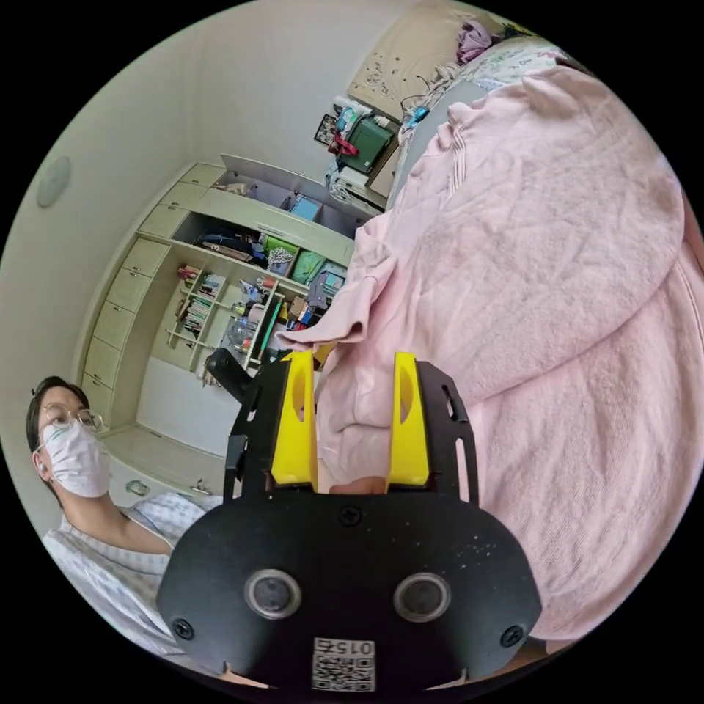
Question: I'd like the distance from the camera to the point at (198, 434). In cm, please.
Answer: 229.0cm

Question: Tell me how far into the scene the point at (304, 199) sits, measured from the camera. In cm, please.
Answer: 241.5cm

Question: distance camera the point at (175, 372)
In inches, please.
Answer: 87.7in

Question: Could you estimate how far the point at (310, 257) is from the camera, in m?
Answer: 2.431m

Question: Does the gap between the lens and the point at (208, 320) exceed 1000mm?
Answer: yep

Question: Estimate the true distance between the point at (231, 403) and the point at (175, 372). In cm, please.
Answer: 93.4cm

